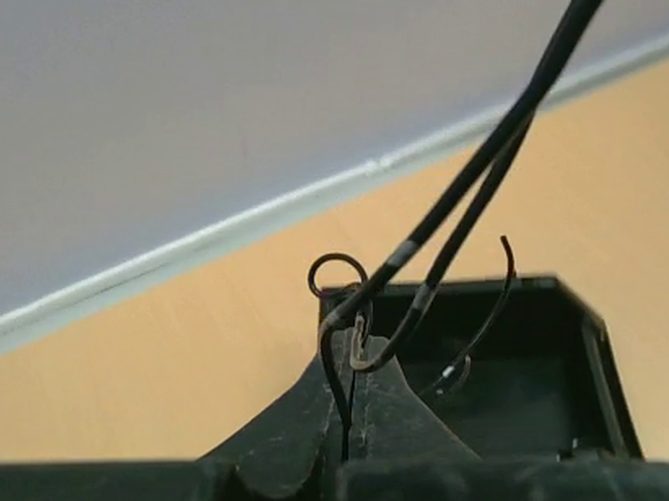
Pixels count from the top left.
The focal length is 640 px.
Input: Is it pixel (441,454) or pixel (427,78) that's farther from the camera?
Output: Pixel (427,78).
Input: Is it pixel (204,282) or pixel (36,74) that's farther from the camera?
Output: Pixel (204,282).
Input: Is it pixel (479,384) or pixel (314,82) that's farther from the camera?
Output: Pixel (314,82).
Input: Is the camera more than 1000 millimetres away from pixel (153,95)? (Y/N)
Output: N.
